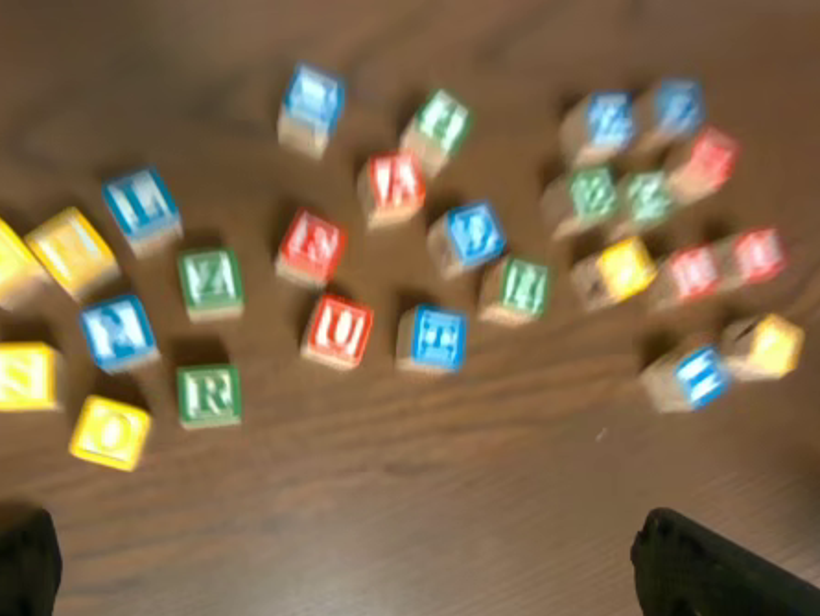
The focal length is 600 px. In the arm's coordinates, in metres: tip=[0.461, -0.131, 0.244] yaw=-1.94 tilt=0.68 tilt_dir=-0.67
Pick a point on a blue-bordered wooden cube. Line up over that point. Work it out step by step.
Blue-bordered wooden cube: at (118, 331)
Going straight down, the gripper lands at: (232, 474)
Error right in the picture: about -0.062 m
Error up in the picture: about 0.071 m
Picture right, in the arm's axes = (cos(yaw), sin(yaw)) = (cos(-1.94), sin(-1.94)) = (-0.361, -0.933)
Picture up, in the arm's axes = (-sin(yaw), cos(yaw)) = (0.933, -0.361)
Move = error right * picture right + error up * picture up = -0.062 * (-0.361, -0.933) + 0.071 * (0.933, -0.361) = (0.089, 0.032) m
New position = tip + move = (0.461, -0.131) + (0.089, 0.032) = (0.550, -0.099) m
Length of the move = sqrt(0.089^2 + 0.032^2) = 0.095 m
Lined up to begin with (within 0.02 m)? 0.095 >= 0.02, so no
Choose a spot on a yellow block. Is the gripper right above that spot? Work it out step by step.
Yellow block: at (69, 248)
Going straight down, the gripper lands at: (232, 474)
Error right in the picture: about -0.090 m
Error up in the picture: about 0.112 m
Picture right, in the arm's axes = (cos(yaw), sin(yaw)) = (cos(-1.94), sin(-1.94)) = (-0.361, -0.933)
Picture up, in the arm's axes = (-sin(yaw), cos(yaw)) = (0.933, -0.361)
Move = error right * picture right + error up * picture up = -0.090 * (-0.361, -0.933) + 0.112 * (0.933, -0.361) = (0.137, 0.044) m
New position = tip + move = (0.461, -0.131) + (0.137, 0.044) = (0.598, -0.087) m
Length of the move = sqrt(0.137^2 + 0.044^2) = 0.144 m
Lined up (within 0.02 m)? 0.144 >= 0.02, so no
